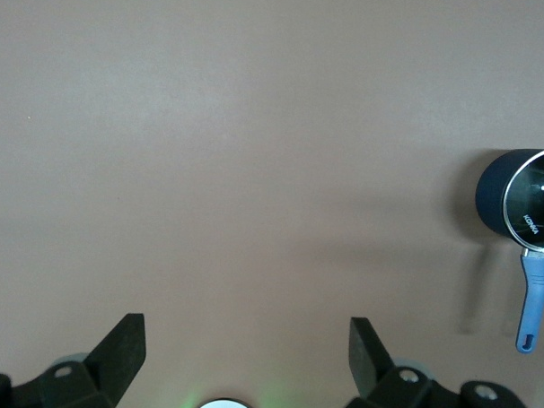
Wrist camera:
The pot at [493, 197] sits 58 cm from the camera.
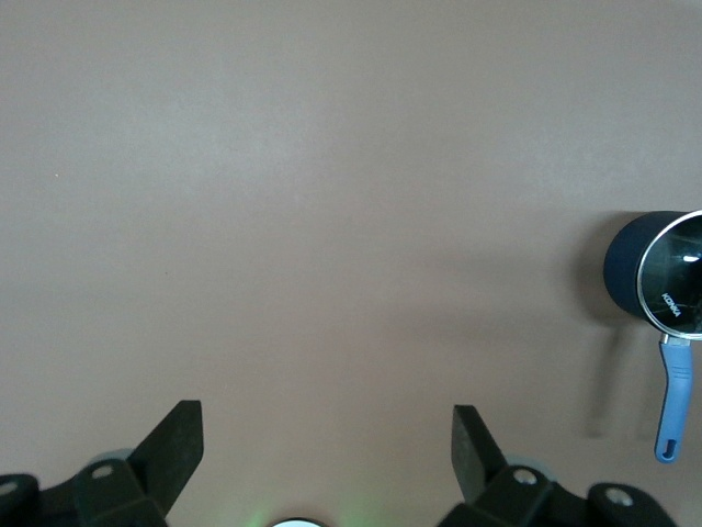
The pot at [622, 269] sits 58 cm from the camera.
